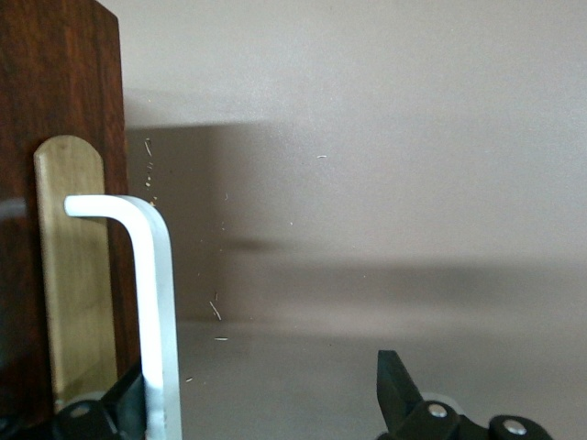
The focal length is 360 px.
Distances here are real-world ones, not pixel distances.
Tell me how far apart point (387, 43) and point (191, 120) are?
157mm

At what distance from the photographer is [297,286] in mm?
279

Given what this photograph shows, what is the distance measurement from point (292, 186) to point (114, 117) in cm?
14.0

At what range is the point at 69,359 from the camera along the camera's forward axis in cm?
12.5

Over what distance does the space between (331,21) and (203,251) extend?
19.9cm

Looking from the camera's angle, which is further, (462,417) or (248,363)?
(248,363)

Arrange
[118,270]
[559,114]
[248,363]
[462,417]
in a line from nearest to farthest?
[462,417] < [118,270] < [559,114] < [248,363]

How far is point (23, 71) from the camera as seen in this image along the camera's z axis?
0.121m

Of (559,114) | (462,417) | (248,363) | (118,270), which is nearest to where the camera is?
(462,417)

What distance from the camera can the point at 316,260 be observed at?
0.275m

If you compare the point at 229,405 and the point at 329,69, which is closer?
the point at 329,69

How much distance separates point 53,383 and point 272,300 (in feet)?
0.572

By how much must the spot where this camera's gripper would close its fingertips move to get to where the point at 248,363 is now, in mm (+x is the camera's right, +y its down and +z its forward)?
(-29, 52, 127)

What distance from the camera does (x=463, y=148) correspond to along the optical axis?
251 millimetres

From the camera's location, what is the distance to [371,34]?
9.94 inches

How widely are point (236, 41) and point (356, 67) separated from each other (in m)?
0.093

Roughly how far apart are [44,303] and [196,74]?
0.208 m

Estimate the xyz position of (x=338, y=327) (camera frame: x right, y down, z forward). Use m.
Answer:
(0.033, 0.081, 0.278)

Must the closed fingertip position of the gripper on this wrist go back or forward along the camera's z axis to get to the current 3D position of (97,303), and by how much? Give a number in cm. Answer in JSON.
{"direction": "back", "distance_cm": 2.7}

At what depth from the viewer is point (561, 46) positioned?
23.6 centimetres

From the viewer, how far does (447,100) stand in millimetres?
250

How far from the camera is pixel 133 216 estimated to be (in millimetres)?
119

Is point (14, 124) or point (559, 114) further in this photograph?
point (559, 114)

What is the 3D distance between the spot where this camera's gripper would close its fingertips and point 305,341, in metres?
0.124

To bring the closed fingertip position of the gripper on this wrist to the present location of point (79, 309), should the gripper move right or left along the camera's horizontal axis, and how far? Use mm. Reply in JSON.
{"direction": "left", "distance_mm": 69}

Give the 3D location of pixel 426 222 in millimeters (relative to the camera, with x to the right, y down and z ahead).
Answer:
(96, -1, 260)

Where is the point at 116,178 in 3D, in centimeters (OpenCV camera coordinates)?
(-8.0, -2.0, 15.7)
